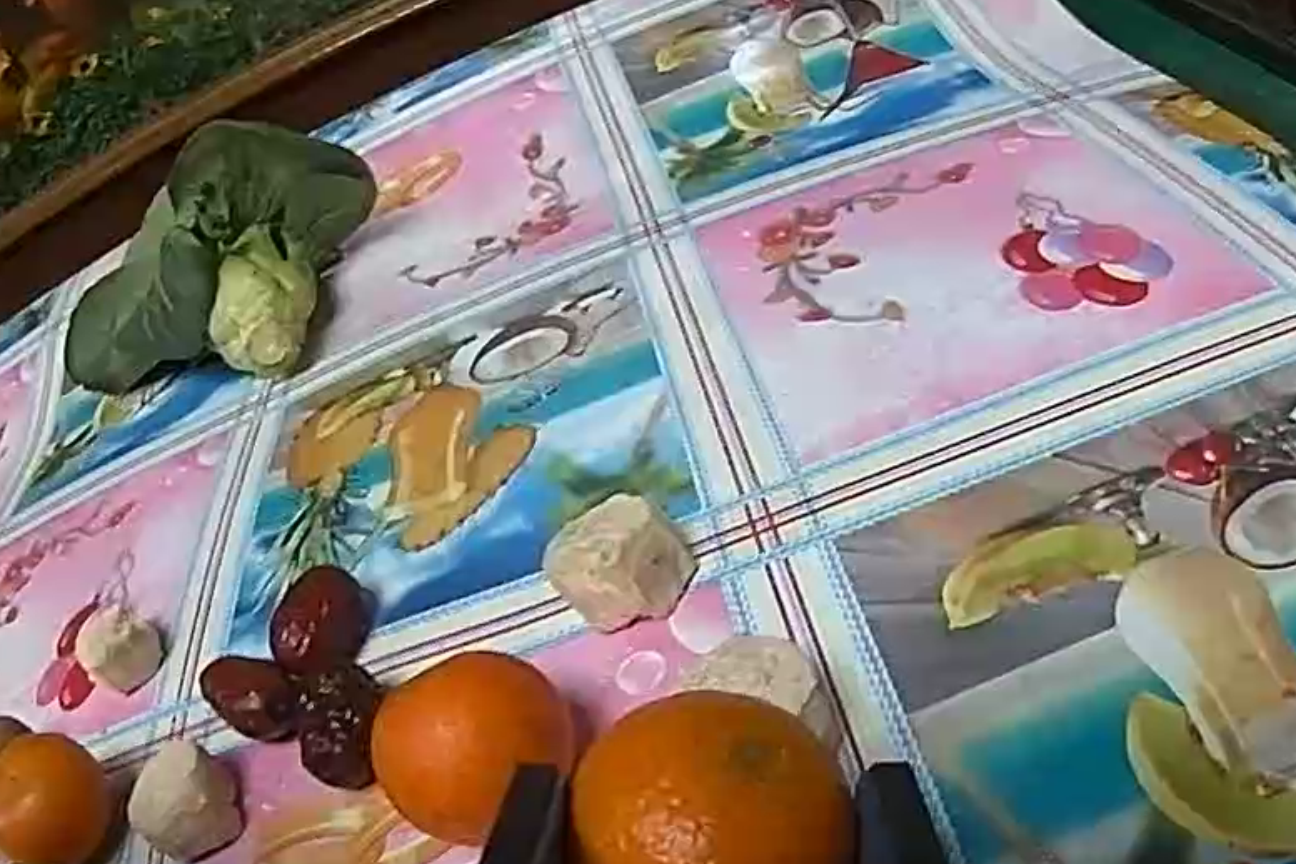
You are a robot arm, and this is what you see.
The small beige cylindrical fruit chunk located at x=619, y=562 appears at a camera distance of 182 mm.
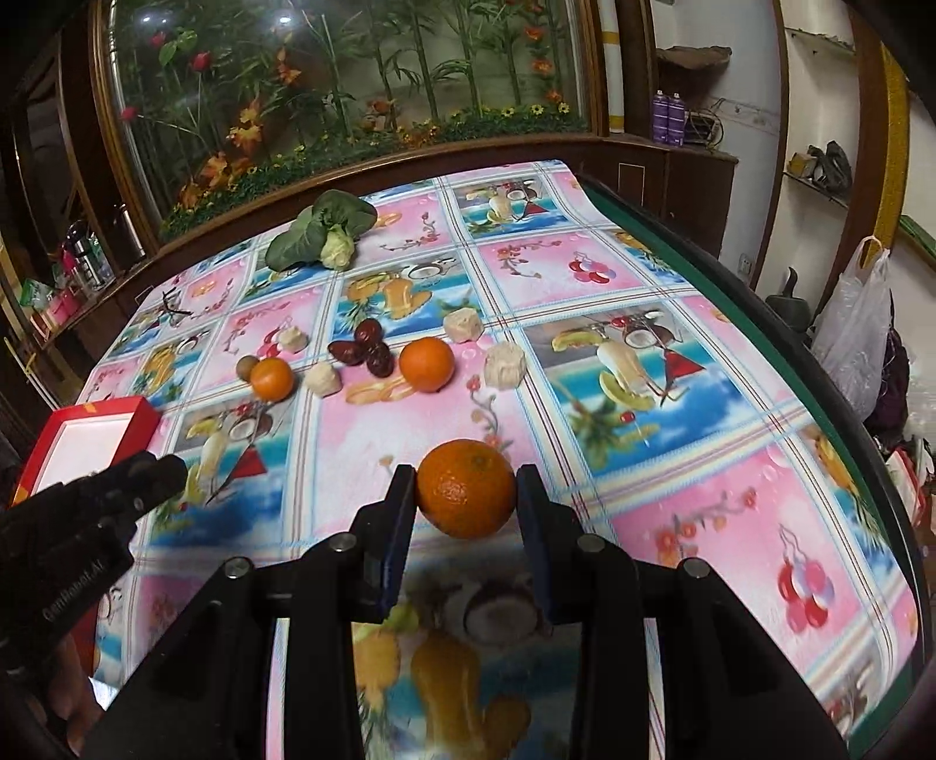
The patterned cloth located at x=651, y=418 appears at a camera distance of 178 mm.
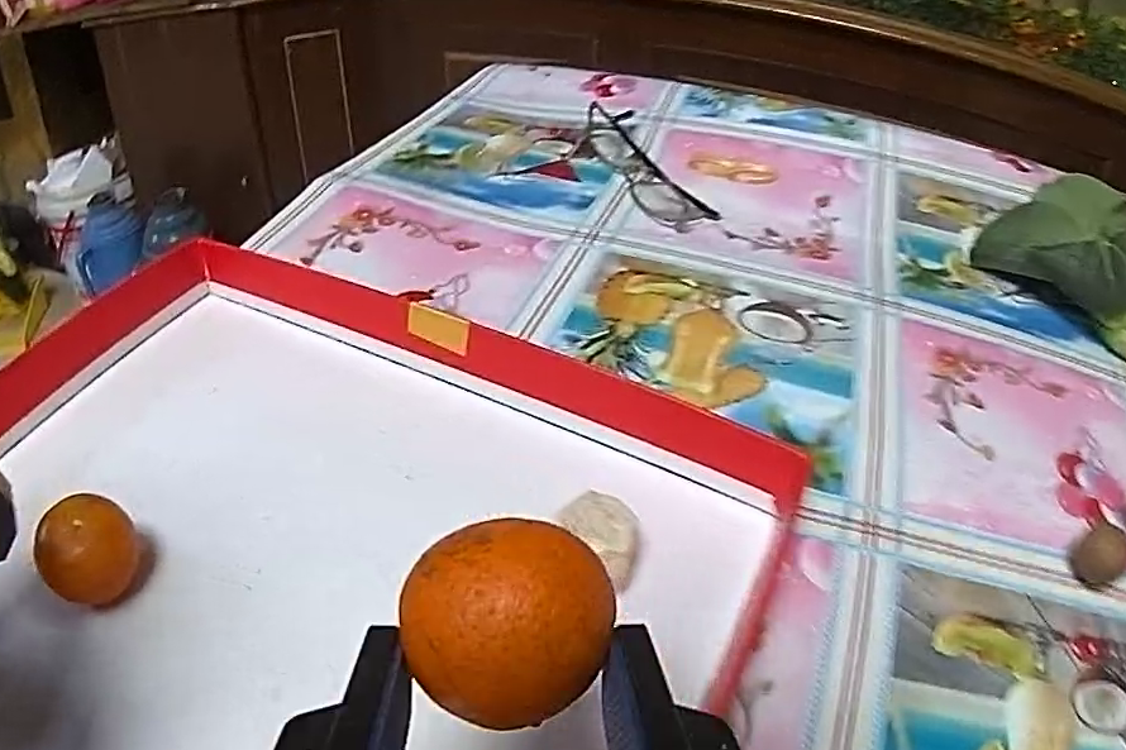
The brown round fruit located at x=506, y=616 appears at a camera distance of 109 mm.
